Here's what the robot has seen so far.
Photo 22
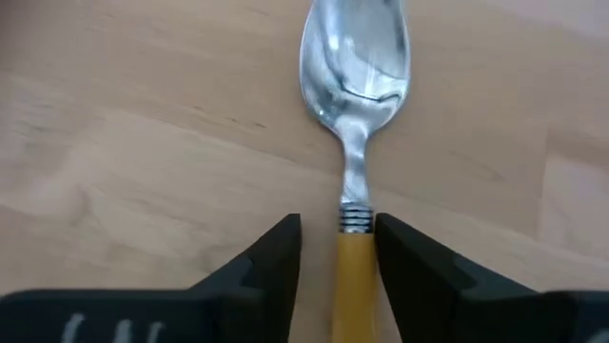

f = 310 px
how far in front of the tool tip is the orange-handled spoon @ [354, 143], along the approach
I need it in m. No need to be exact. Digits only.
0.01
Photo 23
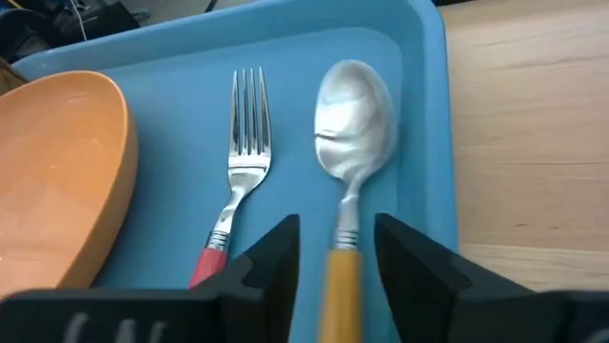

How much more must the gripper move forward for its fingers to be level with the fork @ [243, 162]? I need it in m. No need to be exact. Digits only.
0.07
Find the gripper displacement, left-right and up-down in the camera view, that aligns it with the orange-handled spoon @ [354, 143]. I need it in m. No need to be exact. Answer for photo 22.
right by 0.01; up by 0.03
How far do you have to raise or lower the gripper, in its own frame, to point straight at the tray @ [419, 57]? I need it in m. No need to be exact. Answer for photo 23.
up by 0.06
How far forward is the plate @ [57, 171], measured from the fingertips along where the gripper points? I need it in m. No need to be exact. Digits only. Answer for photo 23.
0.11
